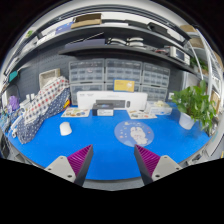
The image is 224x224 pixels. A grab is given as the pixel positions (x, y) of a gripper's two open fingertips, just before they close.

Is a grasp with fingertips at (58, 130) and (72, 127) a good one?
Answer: Yes

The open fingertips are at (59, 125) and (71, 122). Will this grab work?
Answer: No

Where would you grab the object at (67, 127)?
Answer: [[59, 130], [72, 127]]

